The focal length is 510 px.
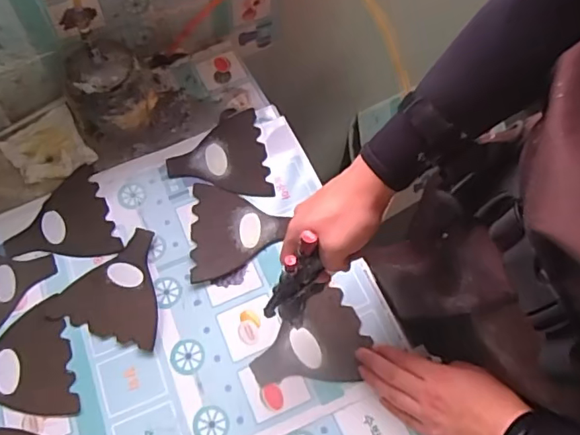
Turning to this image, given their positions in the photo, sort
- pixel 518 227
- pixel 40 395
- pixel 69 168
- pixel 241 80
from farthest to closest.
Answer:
1. pixel 241 80
2. pixel 69 168
3. pixel 40 395
4. pixel 518 227

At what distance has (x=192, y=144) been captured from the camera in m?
0.71

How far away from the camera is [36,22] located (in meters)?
0.73

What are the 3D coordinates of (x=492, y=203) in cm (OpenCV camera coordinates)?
(16.3, -1.2, 42.9)

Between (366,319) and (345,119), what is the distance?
0.67 meters

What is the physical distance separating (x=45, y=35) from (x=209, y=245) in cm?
35.2

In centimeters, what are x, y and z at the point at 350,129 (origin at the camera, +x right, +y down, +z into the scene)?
(14.4, -21.1, 123.1)

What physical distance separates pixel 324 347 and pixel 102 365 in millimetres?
255

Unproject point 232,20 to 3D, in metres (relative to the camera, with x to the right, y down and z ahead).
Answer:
(-0.089, -0.306, 0.774)

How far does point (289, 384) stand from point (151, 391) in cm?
15.6

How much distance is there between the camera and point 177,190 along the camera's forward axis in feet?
2.23

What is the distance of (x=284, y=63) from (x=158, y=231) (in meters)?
0.43

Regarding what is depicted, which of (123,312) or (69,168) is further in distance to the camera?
(69,168)

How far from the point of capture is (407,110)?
17.10 inches

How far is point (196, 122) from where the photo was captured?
0.72 metres

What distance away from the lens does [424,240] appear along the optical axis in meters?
0.65

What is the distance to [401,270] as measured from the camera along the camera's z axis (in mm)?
597

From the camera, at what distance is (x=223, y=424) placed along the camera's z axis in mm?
575

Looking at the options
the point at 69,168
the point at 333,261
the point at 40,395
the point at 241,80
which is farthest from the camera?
the point at 241,80

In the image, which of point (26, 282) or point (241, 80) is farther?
point (241, 80)

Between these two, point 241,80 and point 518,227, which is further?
point 241,80

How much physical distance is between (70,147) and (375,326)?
469mm

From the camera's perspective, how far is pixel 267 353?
609 mm
